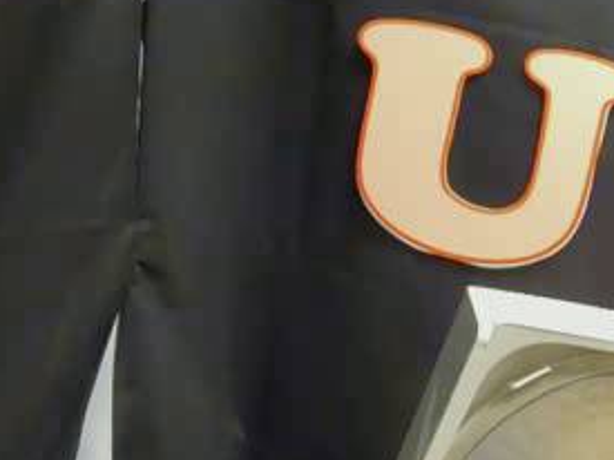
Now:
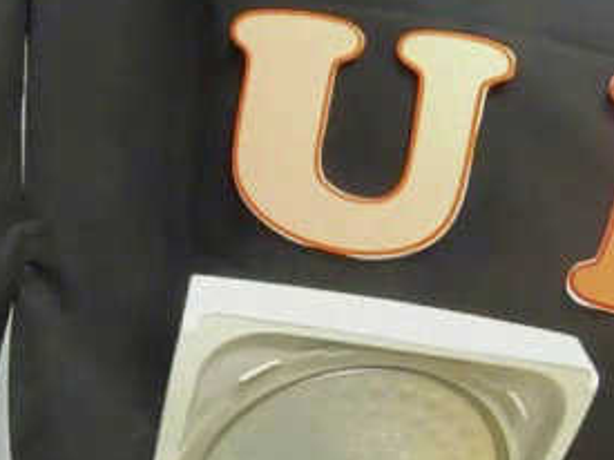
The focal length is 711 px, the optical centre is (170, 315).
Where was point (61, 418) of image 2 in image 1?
[163, 423]
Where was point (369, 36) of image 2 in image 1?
[496, 51]
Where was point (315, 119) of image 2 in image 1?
[443, 129]
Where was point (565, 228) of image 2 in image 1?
out of view
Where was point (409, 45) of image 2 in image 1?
[536, 62]
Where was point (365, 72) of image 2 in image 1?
[491, 86]
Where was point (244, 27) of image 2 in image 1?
[371, 36]
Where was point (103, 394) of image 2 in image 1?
[206, 398]
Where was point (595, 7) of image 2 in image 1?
out of view
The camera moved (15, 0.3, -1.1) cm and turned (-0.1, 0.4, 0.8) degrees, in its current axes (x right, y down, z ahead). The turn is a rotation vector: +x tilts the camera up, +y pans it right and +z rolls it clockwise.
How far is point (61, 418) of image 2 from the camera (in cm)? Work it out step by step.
In image 1: (163, 423)
Lens distortion: too large to triangulate
Estimated depth ≈ 107.0 cm
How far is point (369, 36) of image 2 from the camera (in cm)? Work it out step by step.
In image 1: (496, 51)
Lens distortion: too large to triangulate
Estimated depth ≈ 76.2 cm
